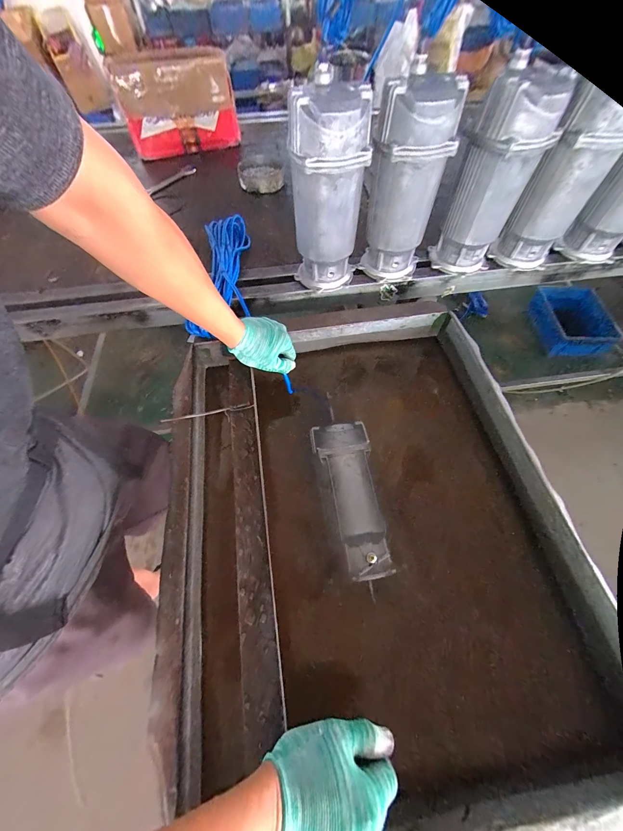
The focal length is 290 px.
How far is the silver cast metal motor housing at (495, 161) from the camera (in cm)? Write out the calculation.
Endpoints: (541, 59), (464, 272)
Actual size ≈ 43.8 cm
Apparent size = √((541 - 464)² + (272 - 59)²) = 226 px
Distance from the camera = focal length · actual size / apparent size = 290 · 43.8 / 226 = 56.2 cm
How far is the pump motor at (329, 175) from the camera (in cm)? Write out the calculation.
Endpoints: (329, 63), (329, 290)
Actual size ≈ 42.2 cm
Apparent size = 290 - 63 = 227 px
Distance from the camera = focal length · actual size / apparent size = 290 · 42.2 / 227 = 53.9 cm
